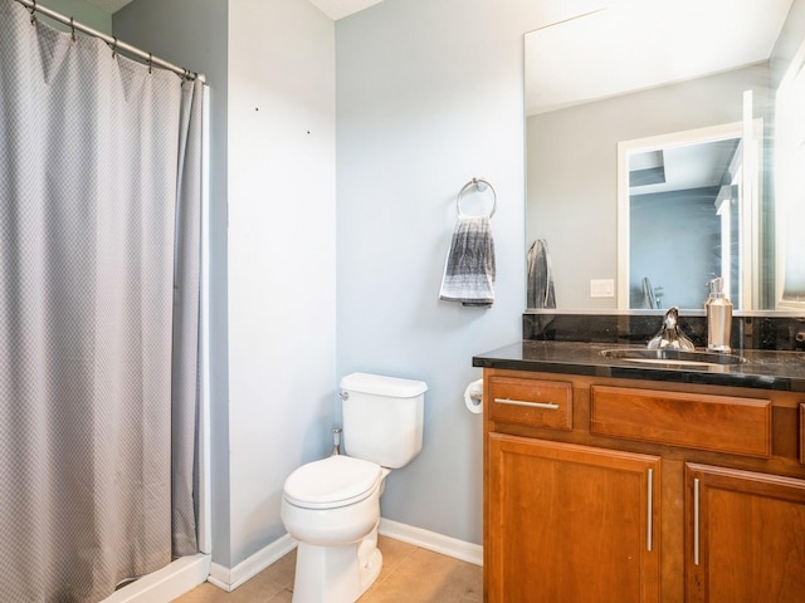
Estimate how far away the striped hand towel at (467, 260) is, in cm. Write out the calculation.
Endpoints: (471, 216), (466, 304)
Physical span ≈ 35.4 cm
Apparent span = √((471 − 466)² + (304 − 216)²) = 88 px
Focal length ≈ 430 px
Distance from the camera = focal length × physical span ÷ apparent span = 430 × 35.4 ÷ 88 = 173.0 cm
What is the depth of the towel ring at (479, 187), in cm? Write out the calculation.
Endpoints: (455, 200), (497, 200)
Physical span ≈ 17.4 cm
Apparent span = 497 − 455 = 42 px
Distance from the camera = focal length × physical span ÷ apparent span = 430 × 17.4 ÷ 42 = 178.1 cm
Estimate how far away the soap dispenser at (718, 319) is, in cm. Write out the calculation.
Endpoints: (718, 277), (718, 351)
Physical span ≈ 23.3 cm
Apparent span = 351 − 277 = 74 px
Distance from the camera = focal length × physical span ÷ apparent span = 430 × 23.3 ÷ 74 = 135.4 cm
